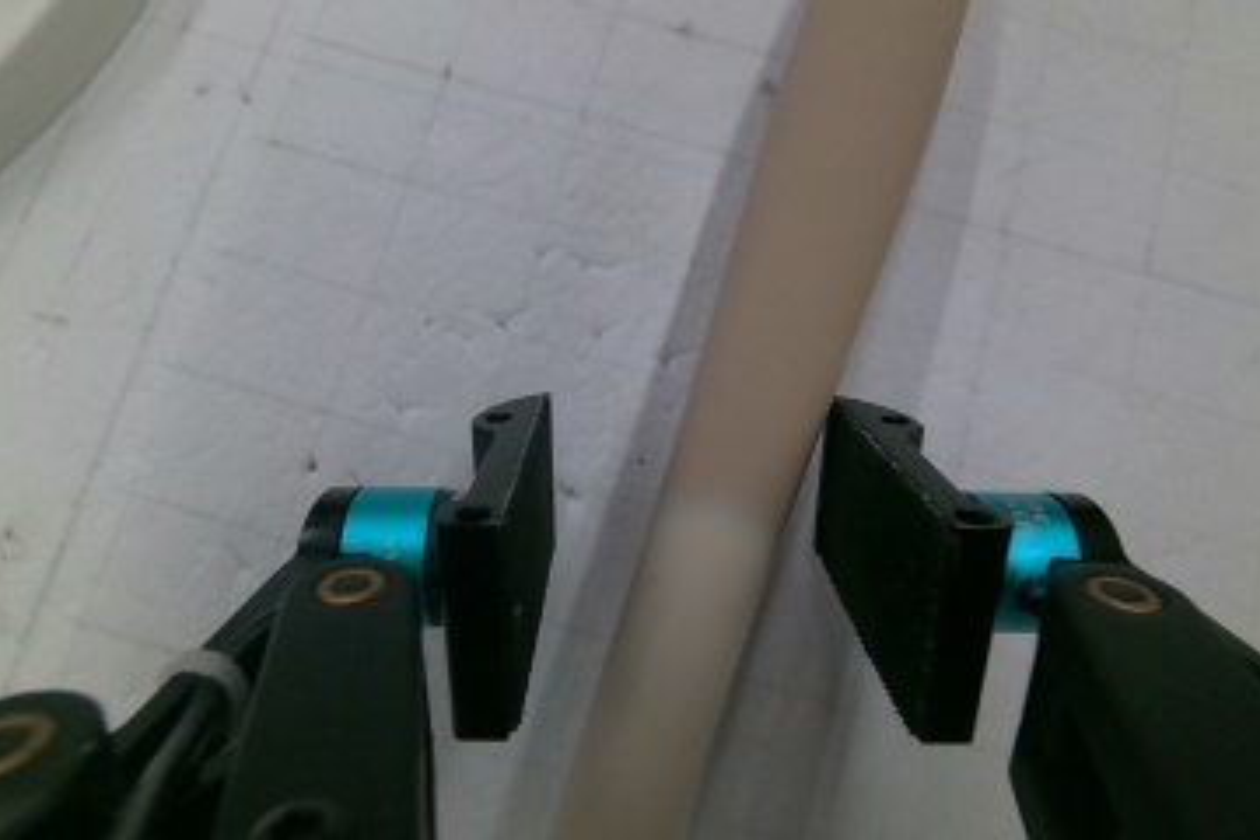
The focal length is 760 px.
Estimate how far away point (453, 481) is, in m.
0.115
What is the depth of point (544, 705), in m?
0.110
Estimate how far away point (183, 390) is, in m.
0.116
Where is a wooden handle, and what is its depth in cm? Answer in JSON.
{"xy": [876, 43], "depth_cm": 9.1}
